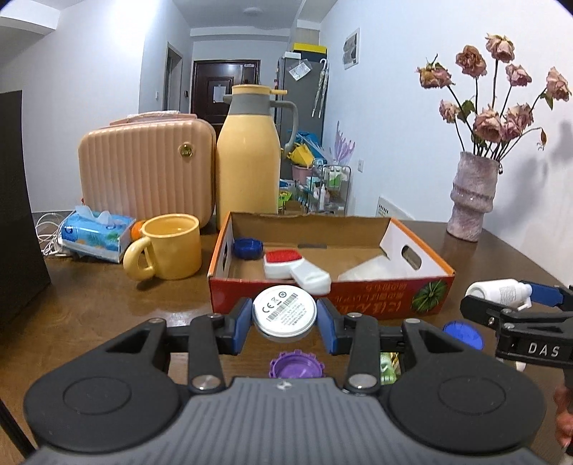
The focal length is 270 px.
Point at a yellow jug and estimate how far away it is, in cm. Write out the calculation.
Location: (247, 168)
Endpoints: (216, 153), (280, 162)
Size in pixels = sqrt((280 - 216)**2 + (162 - 153)**2) = 65 px
Real size ~ 13.3 cm
Depth = focal length * real size / size in pixels = 270 * 13.3 / 65 = 55.2 cm
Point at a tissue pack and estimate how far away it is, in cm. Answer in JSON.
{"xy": [106, 241], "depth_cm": 39.3}
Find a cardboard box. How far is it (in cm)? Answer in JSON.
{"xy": [337, 244], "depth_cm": 53.4}
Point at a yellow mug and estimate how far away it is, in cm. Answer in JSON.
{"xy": [170, 241], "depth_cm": 36.5}
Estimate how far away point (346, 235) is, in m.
0.528
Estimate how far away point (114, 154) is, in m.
0.440
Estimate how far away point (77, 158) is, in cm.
220.5
